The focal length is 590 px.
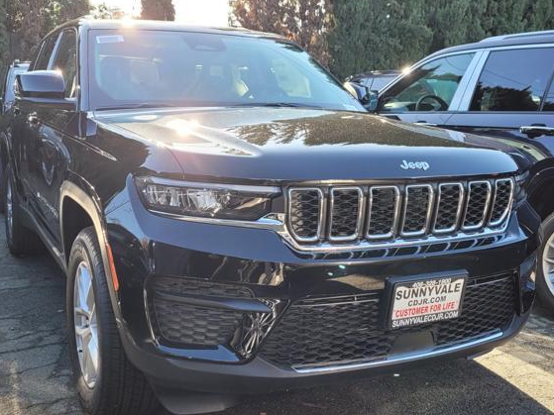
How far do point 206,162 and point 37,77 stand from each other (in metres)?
1.64

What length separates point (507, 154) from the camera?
2654mm

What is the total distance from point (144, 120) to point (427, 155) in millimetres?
1284

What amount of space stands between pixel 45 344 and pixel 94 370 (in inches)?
42.6

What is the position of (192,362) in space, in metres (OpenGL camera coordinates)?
(-0.29, -0.54, -2.02)

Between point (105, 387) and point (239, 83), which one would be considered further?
point (239, 83)

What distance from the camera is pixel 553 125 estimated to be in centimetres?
375

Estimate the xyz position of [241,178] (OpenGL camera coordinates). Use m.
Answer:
(-0.12, 0.10, -2.04)

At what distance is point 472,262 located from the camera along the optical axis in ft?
7.65

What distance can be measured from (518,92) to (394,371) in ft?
8.59

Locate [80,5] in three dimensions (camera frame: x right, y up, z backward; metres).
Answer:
(-3.92, 4.04, -11.77)

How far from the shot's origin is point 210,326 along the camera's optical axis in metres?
2.04

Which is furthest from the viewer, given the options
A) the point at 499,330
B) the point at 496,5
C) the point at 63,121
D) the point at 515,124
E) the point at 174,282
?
the point at 496,5

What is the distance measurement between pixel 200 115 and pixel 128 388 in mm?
1308

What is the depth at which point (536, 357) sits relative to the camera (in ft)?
11.1

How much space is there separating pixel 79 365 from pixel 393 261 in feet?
5.05

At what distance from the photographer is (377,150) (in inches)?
90.0

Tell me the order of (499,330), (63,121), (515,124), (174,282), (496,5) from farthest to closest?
(496,5), (515,124), (63,121), (499,330), (174,282)

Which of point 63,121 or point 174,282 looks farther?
point 63,121

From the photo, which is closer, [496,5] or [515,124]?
[515,124]

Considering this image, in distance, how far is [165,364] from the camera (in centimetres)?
203

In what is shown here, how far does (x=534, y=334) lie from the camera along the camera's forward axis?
3.70 m

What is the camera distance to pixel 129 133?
2454mm
